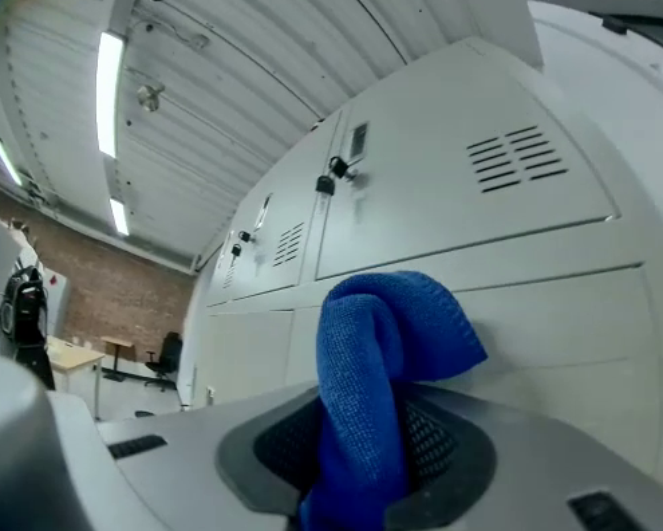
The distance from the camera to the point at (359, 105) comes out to 360 mm.
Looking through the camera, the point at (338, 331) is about 83 mm away.
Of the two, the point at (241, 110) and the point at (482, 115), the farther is the point at (241, 110).
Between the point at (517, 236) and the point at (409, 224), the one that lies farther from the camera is the point at (409, 224).
